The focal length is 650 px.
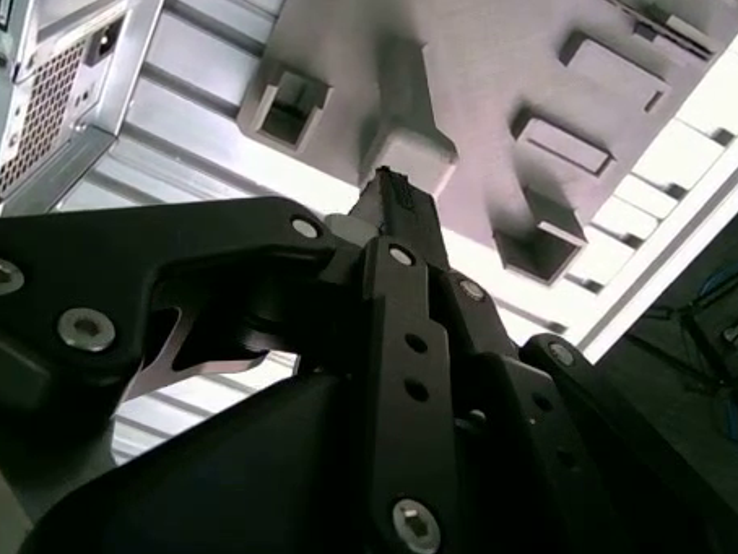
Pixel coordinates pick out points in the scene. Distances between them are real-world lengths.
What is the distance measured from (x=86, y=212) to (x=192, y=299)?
21 millimetres

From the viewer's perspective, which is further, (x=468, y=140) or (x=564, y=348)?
(x=468, y=140)

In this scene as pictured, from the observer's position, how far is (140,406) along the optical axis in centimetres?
50.2

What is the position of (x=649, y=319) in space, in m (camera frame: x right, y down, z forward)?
(0.599, 0.090, 1.395)

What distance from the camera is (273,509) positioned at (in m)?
0.067

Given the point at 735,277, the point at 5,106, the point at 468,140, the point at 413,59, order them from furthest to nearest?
1. the point at 735,277
2. the point at 468,140
3. the point at 413,59
4. the point at 5,106

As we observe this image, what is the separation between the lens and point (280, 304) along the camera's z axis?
0.113 meters

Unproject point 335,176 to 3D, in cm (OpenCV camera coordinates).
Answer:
(-2.0, -6.1, 38.5)

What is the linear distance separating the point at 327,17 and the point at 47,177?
0.163 meters

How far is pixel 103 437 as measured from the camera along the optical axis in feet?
0.256

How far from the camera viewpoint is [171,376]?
0.364 ft

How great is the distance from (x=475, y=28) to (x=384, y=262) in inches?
10.15

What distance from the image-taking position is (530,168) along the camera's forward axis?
37.8cm

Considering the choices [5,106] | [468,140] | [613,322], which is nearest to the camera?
[5,106]

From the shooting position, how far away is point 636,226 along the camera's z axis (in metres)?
0.408

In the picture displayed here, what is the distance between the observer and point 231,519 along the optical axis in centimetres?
6.4

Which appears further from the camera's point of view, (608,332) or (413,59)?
(608,332)

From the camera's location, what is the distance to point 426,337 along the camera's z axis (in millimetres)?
99

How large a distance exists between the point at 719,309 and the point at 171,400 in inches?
51.82

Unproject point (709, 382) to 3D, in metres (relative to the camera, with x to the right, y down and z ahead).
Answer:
(0.619, 0.191, 1.190)

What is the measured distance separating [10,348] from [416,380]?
0.163 ft

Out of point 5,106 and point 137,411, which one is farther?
point 137,411
